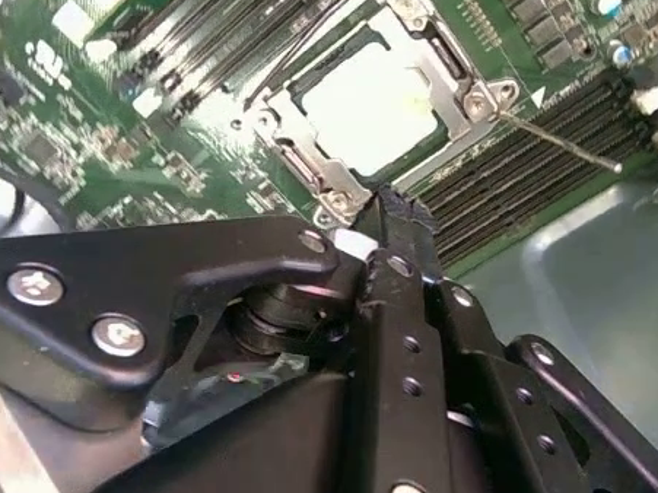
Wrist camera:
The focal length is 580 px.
Q1. Estimate the distance that separates the surface at (x=127, y=57) and the cpu cover at (x=329, y=50). Tell me briefly.
A1. Somewhere around 3.0 in.

Q2. How far away from the viewer does the surface at (x=127, y=57) sit? Tell me briefly.
A2. Around 8.7 in.

Q3. what is distance of the surface at (x=29, y=31) to the camera
Tell me briefly.
A3. Maybe 8.9 in.

Q4. The surface at (x=372, y=12) is how far from the camera? Tell me briefly.
A4. Depth: 8.3 in.

Q5. Can you estimate how far the thin locking lever rod at (x=563, y=146) is from the surface at (x=253, y=164)? Tell me briefly.
A5. Around 5.1 in.

Q6. From the camera, how far is the thin locking lever rod at (x=563, y=146)? Tell me briefly.
A6. 9.2 in or so.

Q7. What distance is the cpu cover at (x=329, y=50) from the camera at? Tell me briefly.
A7. The depth is 8.6 in.

Q8. How far from the camera would you say the surface at (x=524, y=328) is? Tell me briefly.
A8. Looks like 8.7 in.

